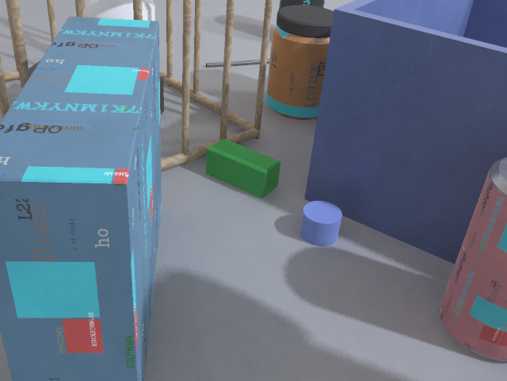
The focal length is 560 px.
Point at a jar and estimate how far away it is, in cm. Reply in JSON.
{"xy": [298, 60], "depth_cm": 59.6}
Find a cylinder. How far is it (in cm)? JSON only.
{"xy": [320, 223], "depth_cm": 43.8}
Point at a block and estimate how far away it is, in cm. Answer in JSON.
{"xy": [242, 167], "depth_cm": 49.6}
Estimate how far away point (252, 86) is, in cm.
71.0
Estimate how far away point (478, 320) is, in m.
0.353
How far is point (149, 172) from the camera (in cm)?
33.4
